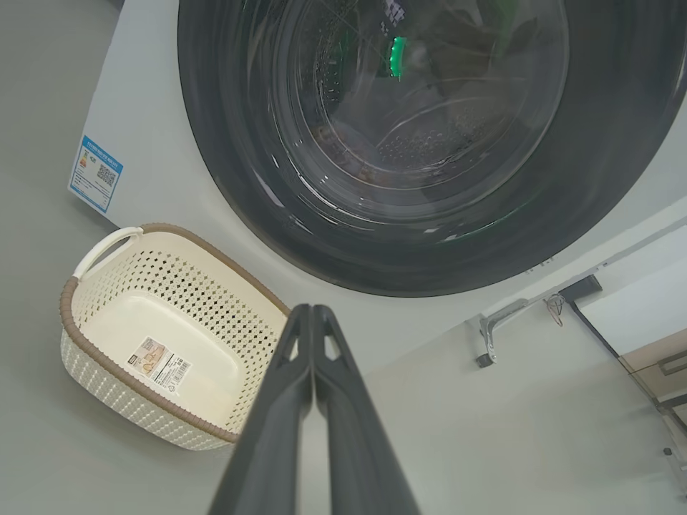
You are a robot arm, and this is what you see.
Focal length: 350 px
Which one is closer to the lens, the spot at (622, 297) or the spot at (95, 453), in this image? Use a full sentence.

Of the spot at (622, 297) and the spot at (95, 453), the camera is closer to the spot at (95, 453).

Checking: how far is the spot at (585, 32) from my camera right now? Use a full sentence.

From the lens, the spot at (585, 32) is about 34 cm away.

For the spot at (531, 354) and the spot at (564, 199), how much farther from the camera is the first? Use a full sentence.

Depth-wise, the spot at (531, 354) exceeds the spot at (564, 199) by 134 cm.

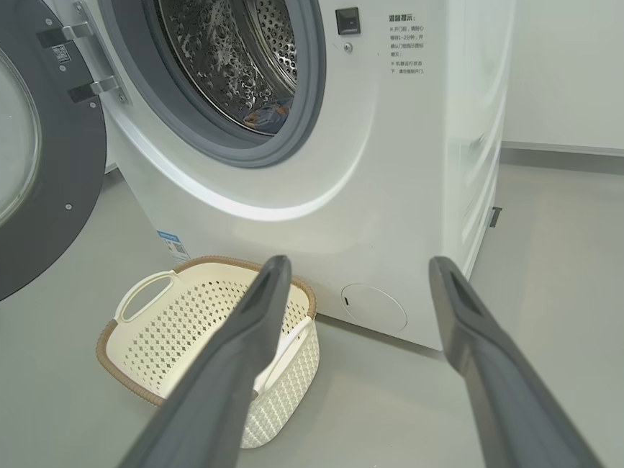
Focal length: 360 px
Which one is closer to the lens, the spot at (357, 155) or the spot at (163, 327), in this image? Use a full sentence.

Of the spot at (357, 155) and the spot at (163, 327), the camera is closer to the spot at (357, 155).

Checking: how far is the spot at (227, 68) from my camera right now? Use a full sentence.

From the lens, the spot at (227, 68) is about 66 cm away.

For the spot at (53, 364) and the spot at (24, 21), how much farther from the camera is the first? Use a full sentence.

Depth-wise, the spot at (53, 364) exceeds the spot at (24, 21) by 24 cm.

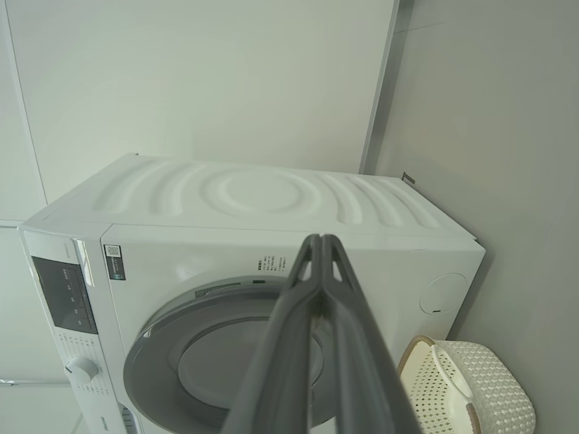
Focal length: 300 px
Which one is closer to the lens, the spot at (2, 73) or the spot at (533, 171), in this image? Use a full sentence.

Of the spot at (2, 73) and the spot at (533, 171), the camera is closer to the spot at (533, 171).

Checking: how far is the spot at (207, 278) from my camera right now? Use a full sentence.

From the lens, the spot at (207, 278) is about 49 cm away.

